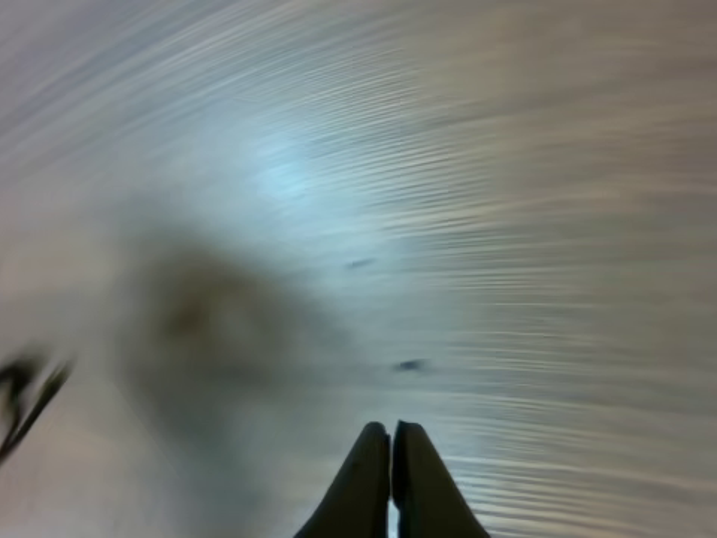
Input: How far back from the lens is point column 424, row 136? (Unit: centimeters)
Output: Its depth is about 24.1 cm.
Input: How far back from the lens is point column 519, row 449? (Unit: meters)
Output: 0.233 m or so.
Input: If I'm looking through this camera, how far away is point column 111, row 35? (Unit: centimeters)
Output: Looks like 36.2 cm.
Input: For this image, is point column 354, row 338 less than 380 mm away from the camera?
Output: Yep.
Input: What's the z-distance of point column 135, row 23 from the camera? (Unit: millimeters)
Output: It's 346 mm away.
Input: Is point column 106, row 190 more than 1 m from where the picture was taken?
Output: Nope.
